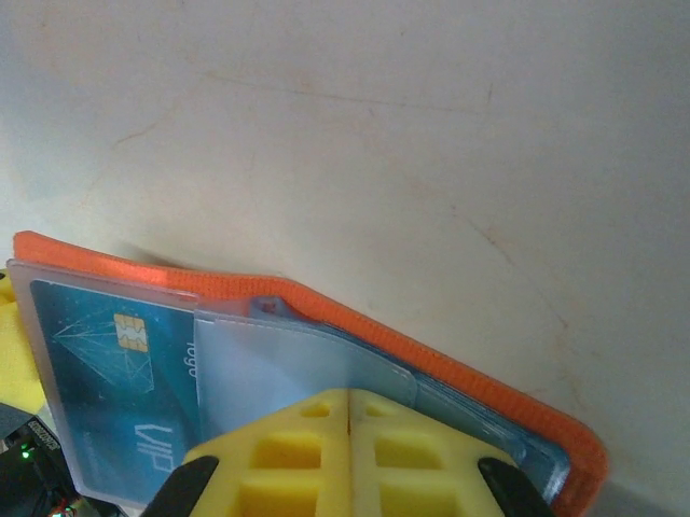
is pixel (x=78, y=147) more distant from the lens than pixel (x=341, y=200)
[A] No
[B] Yes
B
Identify whichever of pixel (x=569, y=249) and pixel (x=346, y=377) lies farther from the camera.
[A] pixel (x=346, y=377)
[B] pixel (x=569, y=249)
A
Tell me the distance from the viewpoint to pixel (x=224, y=84).
[A] 3 inches
[B] 4 inches
[C] 2 inches
[D] 1 inch
B
Tell me the distance from the camera to pixel (x=380, y=296).
[A] 6 inches
[B] 3 inches
B
